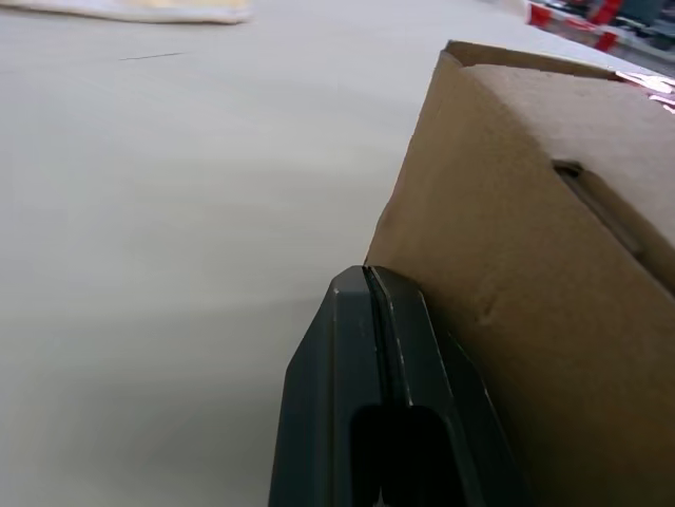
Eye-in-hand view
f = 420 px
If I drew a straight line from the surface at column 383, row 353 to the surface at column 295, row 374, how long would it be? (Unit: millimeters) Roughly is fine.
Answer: 14 millimeters
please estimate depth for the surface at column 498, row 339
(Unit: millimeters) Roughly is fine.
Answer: 64 millimeters
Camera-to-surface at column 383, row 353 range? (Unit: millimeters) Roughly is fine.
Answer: 62 millimeters
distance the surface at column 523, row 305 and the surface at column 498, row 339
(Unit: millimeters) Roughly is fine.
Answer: 7 millimeters
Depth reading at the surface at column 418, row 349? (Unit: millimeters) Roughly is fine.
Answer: 63 millimeters
